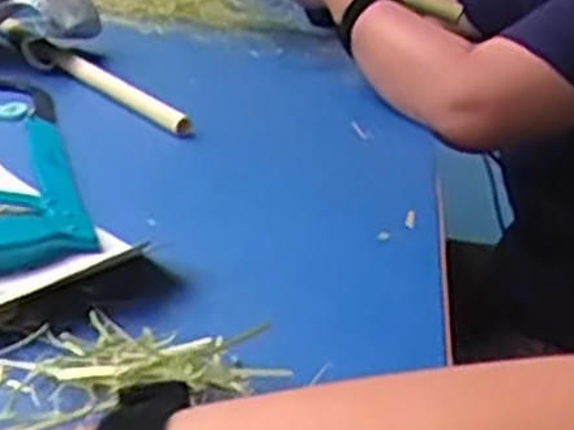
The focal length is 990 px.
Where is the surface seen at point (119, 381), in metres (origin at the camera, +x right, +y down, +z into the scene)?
(-0.082, 0.081, 0.480)

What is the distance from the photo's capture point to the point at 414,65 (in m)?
0.97

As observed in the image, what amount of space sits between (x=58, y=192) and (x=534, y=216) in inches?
21.59

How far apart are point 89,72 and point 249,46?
0.833ft

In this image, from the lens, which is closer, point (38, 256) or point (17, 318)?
point (17, 318)

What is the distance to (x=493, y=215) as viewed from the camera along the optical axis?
3.815ft

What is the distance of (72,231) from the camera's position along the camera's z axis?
2.062ft

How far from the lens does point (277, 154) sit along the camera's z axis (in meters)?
0.85

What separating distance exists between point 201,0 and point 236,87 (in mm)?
293

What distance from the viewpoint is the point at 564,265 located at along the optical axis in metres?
1.05

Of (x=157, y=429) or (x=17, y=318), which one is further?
(x=17, y=318)

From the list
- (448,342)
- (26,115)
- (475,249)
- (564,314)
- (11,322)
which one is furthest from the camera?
(475,249)

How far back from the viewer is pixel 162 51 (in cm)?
110.0

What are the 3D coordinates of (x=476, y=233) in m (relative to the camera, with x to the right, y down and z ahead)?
(0.232, 0.023, 1.210)

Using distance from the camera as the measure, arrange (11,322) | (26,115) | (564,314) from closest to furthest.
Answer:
(11,322) < (26,115) < (564,314)

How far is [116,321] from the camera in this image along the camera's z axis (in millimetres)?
548

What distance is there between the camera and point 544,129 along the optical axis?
0.98 m

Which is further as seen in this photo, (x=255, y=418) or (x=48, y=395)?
(x=48, y=395)

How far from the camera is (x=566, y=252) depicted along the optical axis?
3.387ft

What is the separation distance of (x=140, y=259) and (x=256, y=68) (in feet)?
1.69

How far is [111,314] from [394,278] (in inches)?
7.76

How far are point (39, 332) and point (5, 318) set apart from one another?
0.02 meters

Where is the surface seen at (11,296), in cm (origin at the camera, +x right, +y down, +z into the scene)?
(-15.0, 4.4, 53.6)
